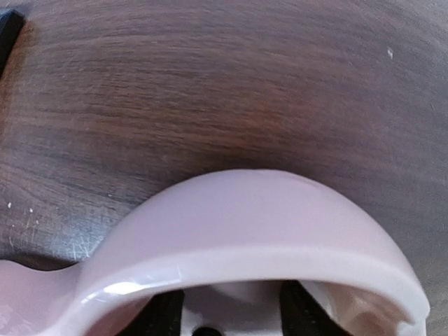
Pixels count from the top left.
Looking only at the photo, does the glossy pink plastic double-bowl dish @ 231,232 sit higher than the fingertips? yes
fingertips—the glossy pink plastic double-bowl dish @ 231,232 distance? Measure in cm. approximately 5.6 centimeters
